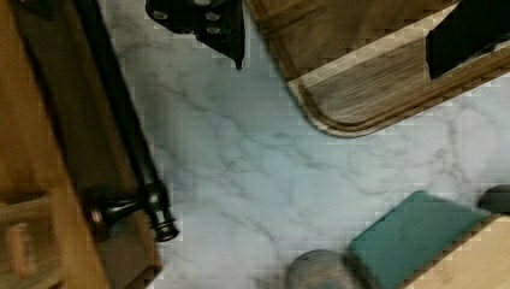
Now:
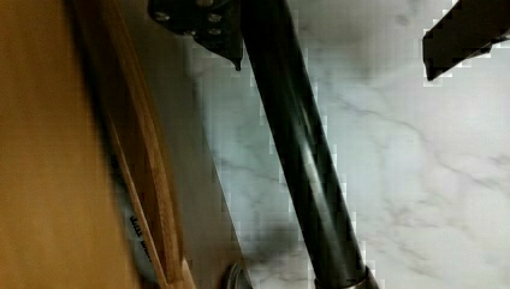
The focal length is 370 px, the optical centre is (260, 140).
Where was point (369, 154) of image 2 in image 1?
[210, 132]
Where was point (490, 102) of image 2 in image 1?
[271, 103]
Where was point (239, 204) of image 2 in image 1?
hidden
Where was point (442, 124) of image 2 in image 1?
[247, 115]
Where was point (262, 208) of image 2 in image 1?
hidden
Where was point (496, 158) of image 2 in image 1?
[276, 133]
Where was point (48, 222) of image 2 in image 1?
[29, 141]
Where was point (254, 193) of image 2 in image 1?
hidden
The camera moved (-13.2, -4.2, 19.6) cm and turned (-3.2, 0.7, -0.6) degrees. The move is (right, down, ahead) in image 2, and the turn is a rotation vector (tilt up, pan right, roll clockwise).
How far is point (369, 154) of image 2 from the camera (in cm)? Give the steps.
In image 1: (210, 132)
Lens distortion: small
With the camera's turn undone = (210, 132) rotated by (3.2, -0.7, 0.6) degrees = (205, 111)
Shift in x = 205 − 369 = -164 px
Pixels from centre = 205 − 260 = -55 px
Depth = (focal length × move right − pixels from centre × move ahead) / shift = (370 × (-13.2) − (-55) × 19.6) / (-164) = (-4884 − (-1078)) / (-164) = -3806 / (-164) = 23.2 cm
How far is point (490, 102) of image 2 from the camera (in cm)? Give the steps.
In image 1: (271, 103)
Lens distortion: small
With the camera's turn undone = (271, 103) rotated by (3.2, -0.7, 0.6) degrees = (267, 82)
Shift in x = 267 − 490 = -223 px
Pixels from centre = 267 − 260 = 7 px
Depth = (focal length × move right − pixels from centre × move ahead) / shift = (370 × (-13.2) − 7 × 19.6) / (-223) = (-4884 − 137.2) / (-223) = -5021.2 / (-223) = 22.5 cm
